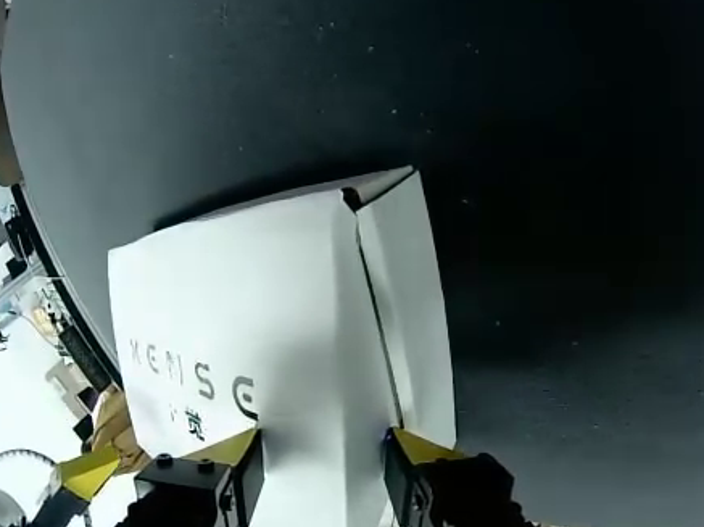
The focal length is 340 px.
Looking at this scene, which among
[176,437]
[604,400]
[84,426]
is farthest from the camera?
[84,426]

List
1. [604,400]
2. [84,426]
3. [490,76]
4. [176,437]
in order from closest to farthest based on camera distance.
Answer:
[490,76] < [604,400] < [176,437] < [84,426]

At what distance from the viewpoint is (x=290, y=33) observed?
100 mm

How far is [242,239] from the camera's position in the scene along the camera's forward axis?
0.10m

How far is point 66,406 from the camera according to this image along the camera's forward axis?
2117 mm

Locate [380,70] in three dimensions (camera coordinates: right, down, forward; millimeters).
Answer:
(10, -61, 94)

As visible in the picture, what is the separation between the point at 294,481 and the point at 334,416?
37 millimetres

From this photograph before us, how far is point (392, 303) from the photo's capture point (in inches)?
3.69

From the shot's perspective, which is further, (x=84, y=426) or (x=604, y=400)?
(x=84, y=426)

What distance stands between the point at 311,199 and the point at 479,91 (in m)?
0.06

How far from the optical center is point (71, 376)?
2.25 meters

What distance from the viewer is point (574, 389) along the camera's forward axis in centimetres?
10.7

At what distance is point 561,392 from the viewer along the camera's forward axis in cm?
11.1

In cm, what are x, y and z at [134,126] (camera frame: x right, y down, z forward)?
(-13.1, -9.2, 16.8)

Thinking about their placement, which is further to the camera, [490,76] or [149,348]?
[149,348]

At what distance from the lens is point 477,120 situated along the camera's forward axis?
88 mm

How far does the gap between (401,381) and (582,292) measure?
0.221 feet

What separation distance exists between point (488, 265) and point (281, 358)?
7.4 centimetres

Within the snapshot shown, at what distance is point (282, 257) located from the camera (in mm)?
91

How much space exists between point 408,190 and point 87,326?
139.6cm

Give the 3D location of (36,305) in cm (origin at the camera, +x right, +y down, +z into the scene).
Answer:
(-264.4, 22.7, 191.7)

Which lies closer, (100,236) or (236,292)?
(236,292)

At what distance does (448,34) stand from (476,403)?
0.472 ft
